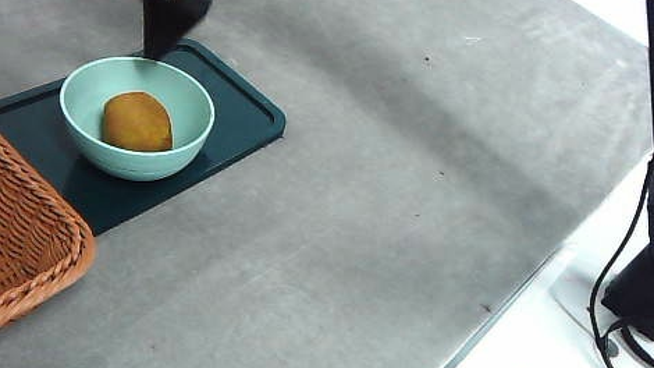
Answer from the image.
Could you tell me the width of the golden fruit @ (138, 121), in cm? 5.5 centimeters
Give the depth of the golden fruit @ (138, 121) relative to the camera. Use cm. 51.2 centimeters
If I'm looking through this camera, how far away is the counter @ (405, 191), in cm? 60.3 centimeters
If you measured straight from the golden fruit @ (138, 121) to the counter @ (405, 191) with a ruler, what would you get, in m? 0.257 meters
